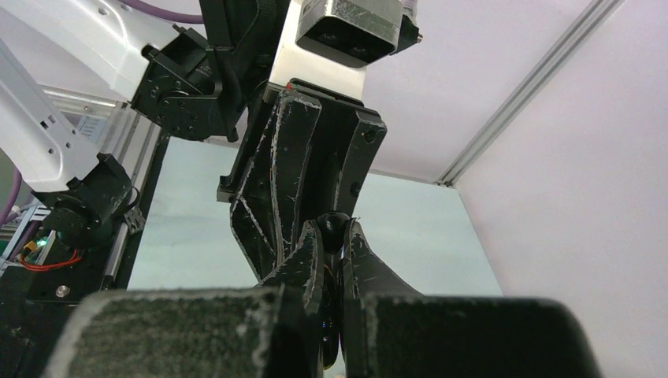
The point at (185, 168) lies at roughly 62.9 cm from the camera.
The point at (406, 113) lies at roughly 77.9 cm from the camera.
The point at (124, 339) lies at roughly 3.2 cm from the camera.
The point at (109, 51) lies at roughly 25.1 cm from the camera.
The point at (436, 357) lies at roughly 3.1 cm from the camera.
